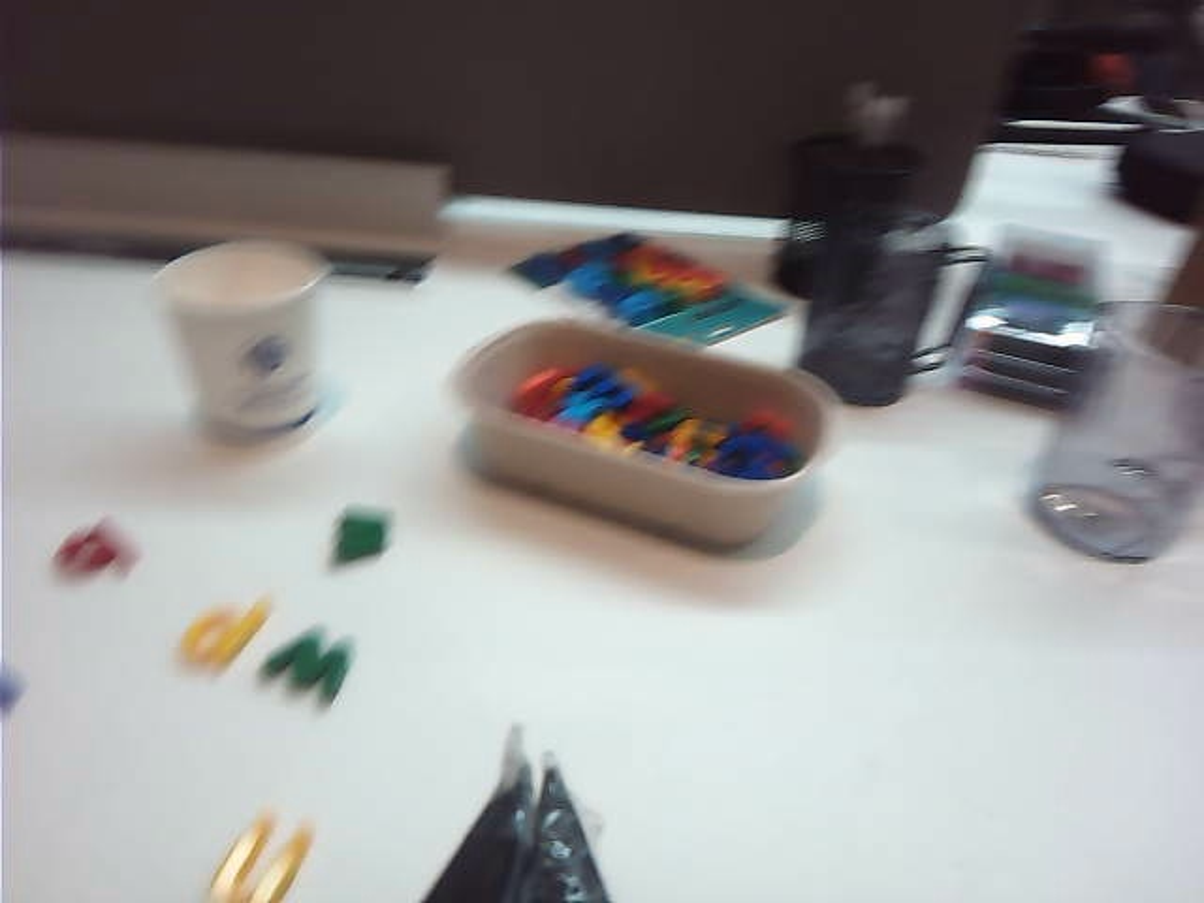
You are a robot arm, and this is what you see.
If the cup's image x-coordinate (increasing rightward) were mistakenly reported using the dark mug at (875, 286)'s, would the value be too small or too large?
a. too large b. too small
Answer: a. too large
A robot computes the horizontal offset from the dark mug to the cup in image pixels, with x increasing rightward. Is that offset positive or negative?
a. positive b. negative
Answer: b. negative
